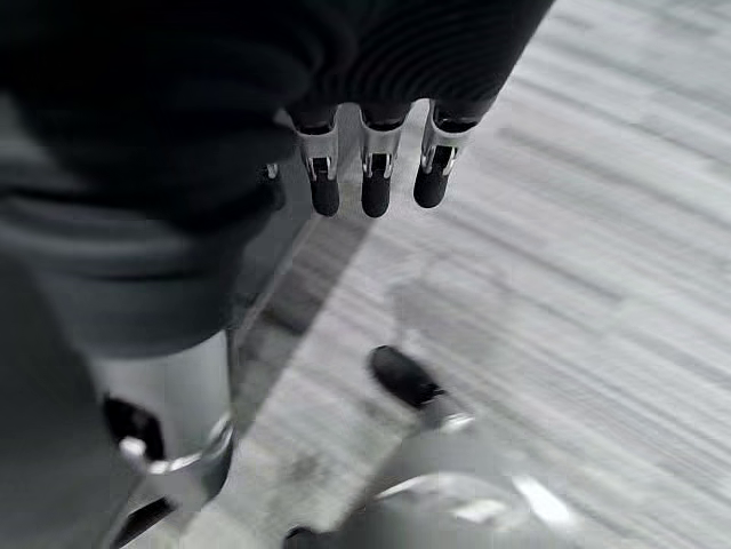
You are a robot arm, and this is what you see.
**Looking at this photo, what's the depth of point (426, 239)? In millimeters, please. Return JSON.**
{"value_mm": 609}

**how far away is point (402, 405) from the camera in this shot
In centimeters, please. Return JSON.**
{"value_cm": 54.7}

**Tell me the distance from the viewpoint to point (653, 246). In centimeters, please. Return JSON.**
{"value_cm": 56.9}

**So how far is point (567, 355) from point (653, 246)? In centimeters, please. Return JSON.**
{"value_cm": 23.1}

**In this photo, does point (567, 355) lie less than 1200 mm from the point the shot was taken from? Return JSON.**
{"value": true}

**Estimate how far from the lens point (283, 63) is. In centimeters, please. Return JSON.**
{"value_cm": 5.2}

